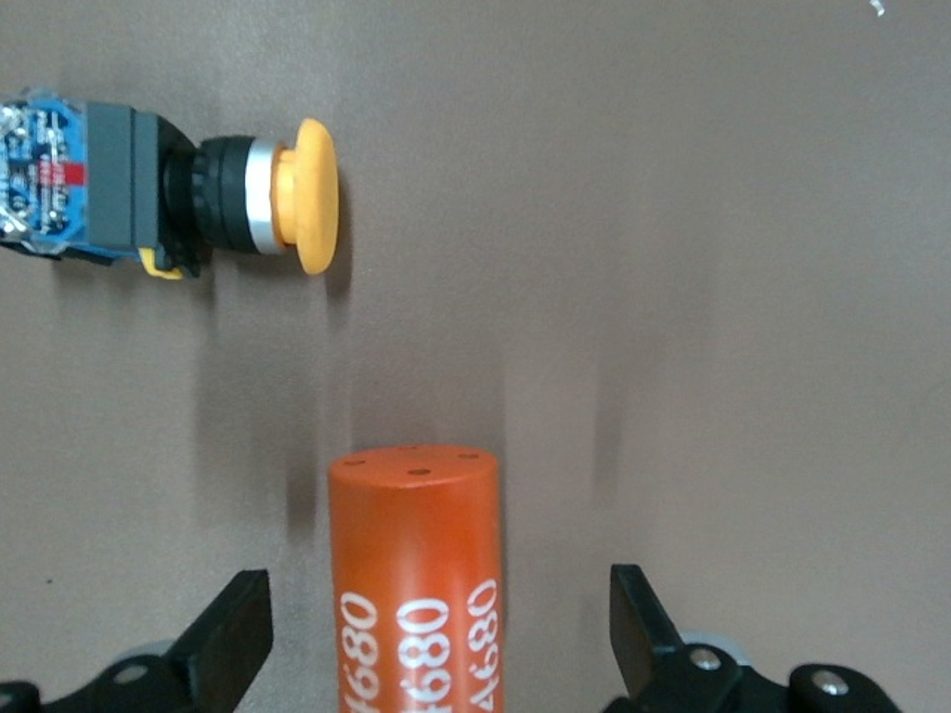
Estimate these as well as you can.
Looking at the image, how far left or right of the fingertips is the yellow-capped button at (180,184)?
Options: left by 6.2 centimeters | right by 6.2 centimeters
left by 6.2 centimeters
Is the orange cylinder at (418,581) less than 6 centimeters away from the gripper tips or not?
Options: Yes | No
Yes
